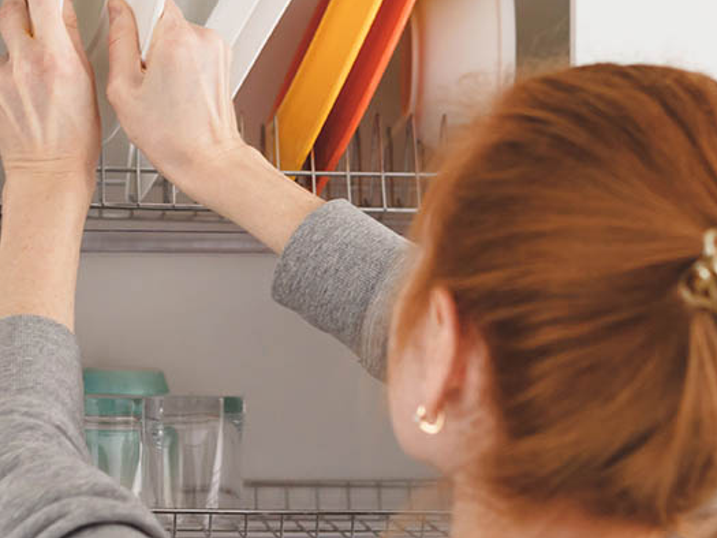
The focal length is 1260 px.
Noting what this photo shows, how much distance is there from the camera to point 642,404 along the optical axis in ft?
1.78

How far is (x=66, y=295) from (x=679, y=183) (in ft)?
1.39

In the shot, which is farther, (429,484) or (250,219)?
(429,484)

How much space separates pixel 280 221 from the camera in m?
0.87

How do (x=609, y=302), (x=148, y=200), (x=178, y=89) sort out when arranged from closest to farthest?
(x=609, y=302), (x=178, y=89), (x=148, y=200)

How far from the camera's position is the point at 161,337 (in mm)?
1126

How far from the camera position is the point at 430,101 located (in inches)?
38.9

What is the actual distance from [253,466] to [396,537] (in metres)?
0.23

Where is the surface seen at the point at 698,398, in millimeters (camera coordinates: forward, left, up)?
(531, -144, -54)

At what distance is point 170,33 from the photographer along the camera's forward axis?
85cm

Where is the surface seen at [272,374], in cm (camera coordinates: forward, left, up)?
(114, 8, -10)

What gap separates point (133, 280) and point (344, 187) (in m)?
0.21

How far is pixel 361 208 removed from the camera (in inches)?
38.8

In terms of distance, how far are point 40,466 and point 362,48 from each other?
0.44 meters

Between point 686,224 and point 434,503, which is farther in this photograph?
point 434,503

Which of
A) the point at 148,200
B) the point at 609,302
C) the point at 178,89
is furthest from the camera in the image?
the point at 148,200

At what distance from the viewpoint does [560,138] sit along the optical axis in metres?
0.58

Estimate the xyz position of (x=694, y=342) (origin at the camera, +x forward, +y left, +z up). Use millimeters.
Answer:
(526, -141, -31)

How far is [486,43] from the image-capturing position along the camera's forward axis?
0.95 meters

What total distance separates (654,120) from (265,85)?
22.5 inches

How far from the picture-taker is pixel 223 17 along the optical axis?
908 mm

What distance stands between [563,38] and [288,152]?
0.91 ft

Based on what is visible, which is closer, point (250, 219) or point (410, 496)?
point (250, 219)
